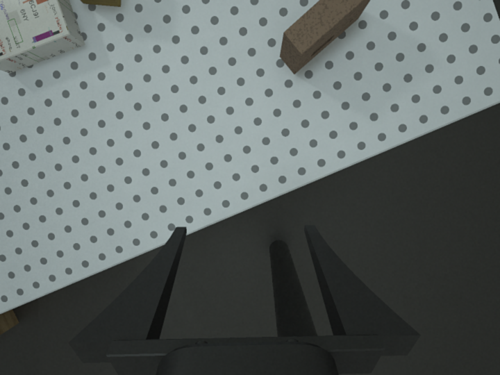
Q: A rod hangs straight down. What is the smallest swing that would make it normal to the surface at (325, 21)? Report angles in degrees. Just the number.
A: 0
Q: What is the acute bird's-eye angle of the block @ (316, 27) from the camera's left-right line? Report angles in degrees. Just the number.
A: 40
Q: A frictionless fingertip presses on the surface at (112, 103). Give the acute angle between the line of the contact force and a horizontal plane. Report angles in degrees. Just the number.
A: 90
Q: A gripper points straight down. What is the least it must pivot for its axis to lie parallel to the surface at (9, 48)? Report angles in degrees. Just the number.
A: 90
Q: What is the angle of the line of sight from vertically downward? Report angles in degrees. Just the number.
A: 6
